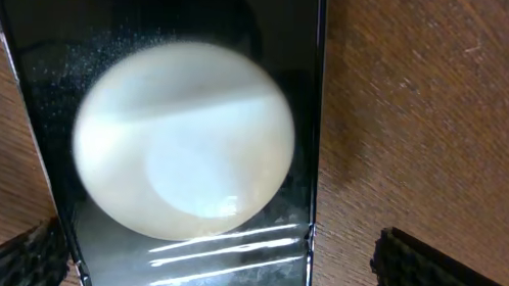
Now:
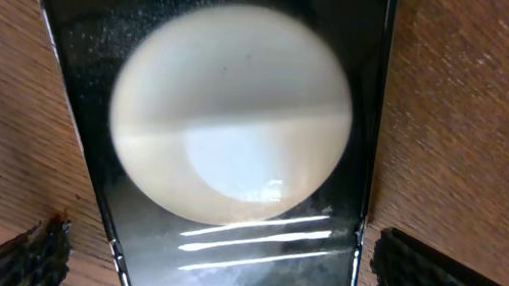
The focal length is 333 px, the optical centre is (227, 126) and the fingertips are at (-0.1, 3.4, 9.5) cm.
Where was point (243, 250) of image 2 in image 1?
[204, 263]
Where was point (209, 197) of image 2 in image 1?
[169, 215]
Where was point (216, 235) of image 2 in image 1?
[177, 250]
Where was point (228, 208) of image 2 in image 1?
[188, 224]
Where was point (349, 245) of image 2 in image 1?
[301, 252]
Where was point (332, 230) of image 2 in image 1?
[285, 238]
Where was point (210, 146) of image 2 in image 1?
[168, 168]
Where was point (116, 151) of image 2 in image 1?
[79, 176]
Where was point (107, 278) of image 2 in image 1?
out of view
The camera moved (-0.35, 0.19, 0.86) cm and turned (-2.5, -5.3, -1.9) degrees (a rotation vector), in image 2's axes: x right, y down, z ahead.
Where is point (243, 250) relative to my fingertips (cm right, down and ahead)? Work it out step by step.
Same point in image 1: (204, 263)
Lens distortion: small
With the camera's turn undone = (204, 263) rotated by (2.5, 5.3, 1.9) degrees = (231, 246)
Parallax in x = 231 − 243 = -12 px
Pixels from centre = 231 − 227 = 4 px
Depth = (focal length × move right − pixels from centre × move ahead) / parallax = (333 × (-0.35) − 4 × 0.86) / (-12) = (-116.55 − 3.44) / (-12) = -119.99 / (-12) = 10.0 cm
Right of the camera = (x − centre x) × depth / focal length = (243 − 227) × 10.0 / 333 = 0.5 cm
Down from the camera = (y − centre y) × depth / focal length = (250 − 126) × 10.0 / 333 = 3.7 cm
Offset = (right, down, depth) − fingertips = (0.5, 3.7, 10.0) − (-0.1, 3.4, 9.5) = (0.6, 0.3, 0.5) cm
Between the fingers? yes
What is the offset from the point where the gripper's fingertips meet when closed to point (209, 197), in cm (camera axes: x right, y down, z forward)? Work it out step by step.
Same point in image 1: (169, 215)
Lens distortion: small
With the camera's turn undone = (169, 215) rotated by (2.5, 5.3, 1.9) degrees = (198, 197)
Parallax in x = 198 − 209 = -11 px
Pixels from centre = 198 − 227 = -29 px
Depth = (focal length × move right − pixels from centre × move ahead) / parallax = (333 × (-0.35) − (-29) × 0.86) / (-11) = (-116.55 − (-24.94)) / (-11) = -91.61 / (-11) = 8.3 cm
Right of the camera = (x − centre x) × depth / focal length = (209 − 227) × 8.3 / 333 = -0.4 cm
Down from the camera = (y − centre y) × depth / focal length = (197 − 126) × 8.3 / 333 = 1.8 cm
Offset = (right, down, depth) − fingertips = (-0.4, 1.8, 8.3) − (-0.1, 3.4, 9.5) = (-0.3, -1.6, -1.2) cm
Between the fingers? no
